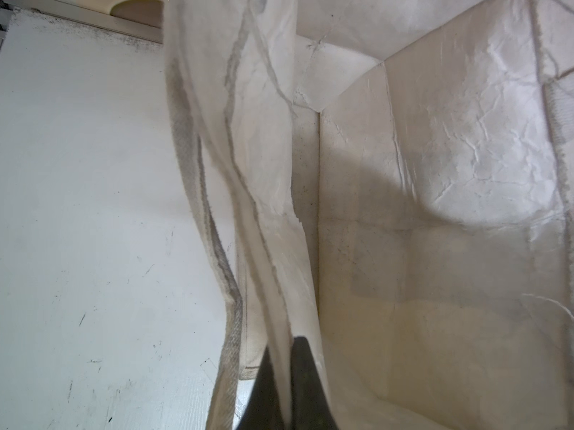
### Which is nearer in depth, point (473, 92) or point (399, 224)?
point (473, 92)

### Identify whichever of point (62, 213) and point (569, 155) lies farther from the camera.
point (62, 213)

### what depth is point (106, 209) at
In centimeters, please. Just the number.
29.3

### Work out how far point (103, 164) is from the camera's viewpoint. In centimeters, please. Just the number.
30.1

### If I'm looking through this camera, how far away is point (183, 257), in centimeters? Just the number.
30.3

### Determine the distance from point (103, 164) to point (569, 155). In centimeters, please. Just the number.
43.9

